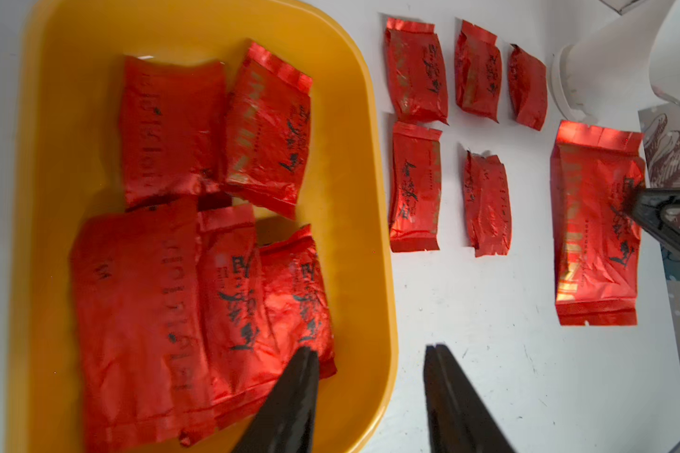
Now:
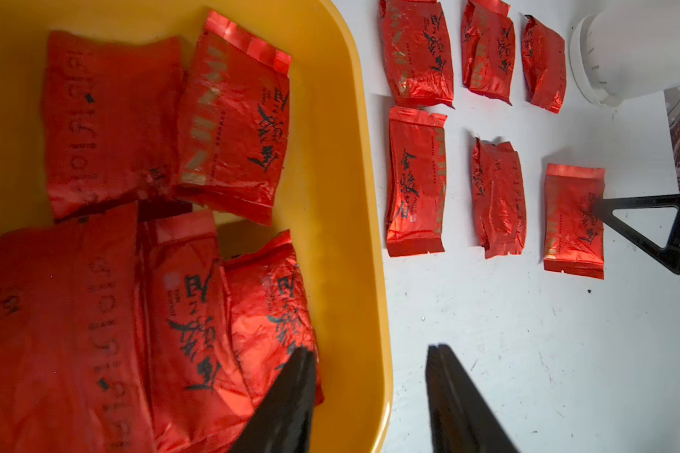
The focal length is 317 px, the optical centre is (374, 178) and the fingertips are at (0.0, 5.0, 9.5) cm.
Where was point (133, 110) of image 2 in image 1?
[189, 121]
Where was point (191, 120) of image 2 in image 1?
[236, 130]
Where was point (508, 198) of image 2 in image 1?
[495, 204]
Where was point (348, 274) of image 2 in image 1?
[358, 264]
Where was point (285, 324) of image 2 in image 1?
[306, 303]
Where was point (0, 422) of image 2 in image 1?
[91, 365]
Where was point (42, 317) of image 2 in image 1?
[126, 282]
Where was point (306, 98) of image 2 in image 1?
[324, 113]
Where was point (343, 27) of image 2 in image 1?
[358, 54]
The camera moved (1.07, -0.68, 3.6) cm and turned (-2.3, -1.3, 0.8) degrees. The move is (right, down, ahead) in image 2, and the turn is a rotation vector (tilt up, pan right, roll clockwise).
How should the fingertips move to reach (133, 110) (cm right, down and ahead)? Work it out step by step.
Match in image 1: (189, 121)
Lens distortion: small
Without the rotation = (189, 121) rotated by (2.3, 1.3, -0.8) degrees = (196, 111)
Parallax in x = 196 - 133 = 63 px
Pixels from centre = 196 - 374 = -178 px
Depth = (focal length * move right - pixels from centre * move ahead) / parallax = (317 * 1.07 - (-178) * 3.6) / 63 = (339.19 - (-640.8)) / 63 = 979.99 / 63 = 15.6 cm
Right of the camera: about -11.8 cm
Down from the camera: about -3.1 cm
From the fingertips = (right, down, depth) - fingertips = (-11.8, -3.1, 15.6) - (0.0, 5.0, 9.5) = (-11.8, -8.1, 6.1) cm
Between the fingers? no
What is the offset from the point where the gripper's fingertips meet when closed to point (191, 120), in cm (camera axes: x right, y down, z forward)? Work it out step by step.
Match in image 1: (236, 130)
Lens distortion: small
Without the rotation = (236, 130) rotated by (2.3, 1.3, -0.8) degrees = (243, 119)
Parallax in x = 243 - 191 = 52 px
Pixels from centre = 243 - 374 = -131 px
Depth = (focal length * move right - pixels from centre * move ahead) / parallax = (317 * 1.07 - (-131) * 3.6) / 52 = (339.19 - (-471.6)) / 52 = 810.79 / 52 = 15.6 cm
Right of the camera: about -9.0 cm
Down from the camera: about -2.7 cm
From the fingertips = (right, down, depth) - fingertips = (-9.0, -2.7, 15.6) - (0.0, 5.0, 9.5) = (-9.0, -7.7, 6.1) cm
Between the fingers? no
